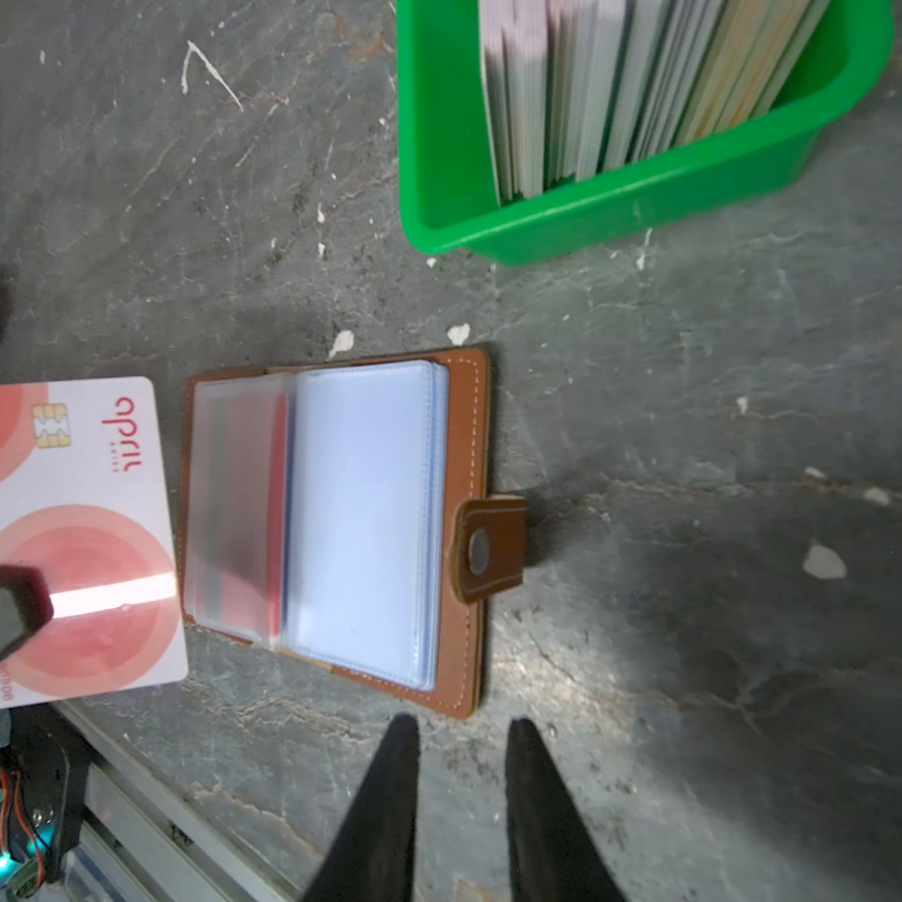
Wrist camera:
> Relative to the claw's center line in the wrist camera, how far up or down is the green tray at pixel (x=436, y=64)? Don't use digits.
Up by four inches.
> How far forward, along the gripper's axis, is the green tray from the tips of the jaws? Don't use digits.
Four inches.
